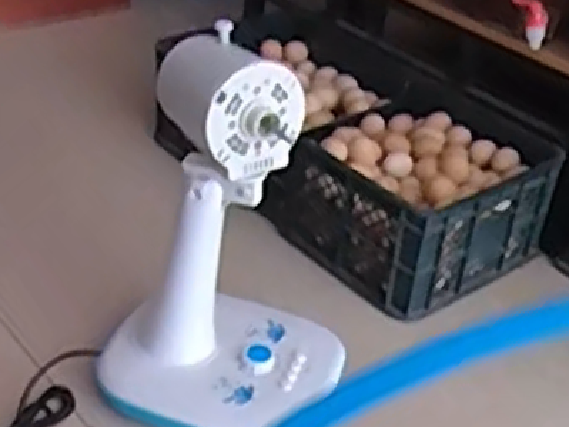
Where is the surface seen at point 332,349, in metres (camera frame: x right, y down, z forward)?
(0.062, 0.173, 1.202)

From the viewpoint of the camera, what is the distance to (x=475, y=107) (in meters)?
1.514

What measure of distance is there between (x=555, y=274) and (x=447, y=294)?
0.706ft

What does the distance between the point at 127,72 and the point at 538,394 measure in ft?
4.971

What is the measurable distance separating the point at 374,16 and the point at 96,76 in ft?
2.437

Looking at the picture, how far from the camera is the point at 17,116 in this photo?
196.7 centimetres

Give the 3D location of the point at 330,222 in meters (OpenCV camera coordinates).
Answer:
(0.067, 0.013, 1.390)

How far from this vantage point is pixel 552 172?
1388 millimetres

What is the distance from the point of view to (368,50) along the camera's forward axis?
5.426 feet

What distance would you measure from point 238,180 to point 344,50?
28.90 inches

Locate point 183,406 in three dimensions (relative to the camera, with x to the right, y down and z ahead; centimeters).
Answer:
(-12.1, 23.0, 112.9)

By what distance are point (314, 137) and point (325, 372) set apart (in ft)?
1.374

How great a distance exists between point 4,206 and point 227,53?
1073mm

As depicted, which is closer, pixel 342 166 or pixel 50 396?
pixel 50 396

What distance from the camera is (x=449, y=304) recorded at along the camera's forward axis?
4.470 ft

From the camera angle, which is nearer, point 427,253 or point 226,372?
point 226,372

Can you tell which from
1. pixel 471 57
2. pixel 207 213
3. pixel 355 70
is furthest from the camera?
pixel 355 70

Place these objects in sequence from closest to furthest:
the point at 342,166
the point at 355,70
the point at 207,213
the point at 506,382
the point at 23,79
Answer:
the point at 207,213 < the point at 506,382 < the point at 342,166 < the point at 355,70 < the point at 23,79

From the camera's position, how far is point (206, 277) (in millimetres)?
1123

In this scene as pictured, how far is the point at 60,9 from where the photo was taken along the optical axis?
2.098 metres

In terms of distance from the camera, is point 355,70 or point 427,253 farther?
point 355,70

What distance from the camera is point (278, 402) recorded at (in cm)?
113.4

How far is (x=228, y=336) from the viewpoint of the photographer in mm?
1201
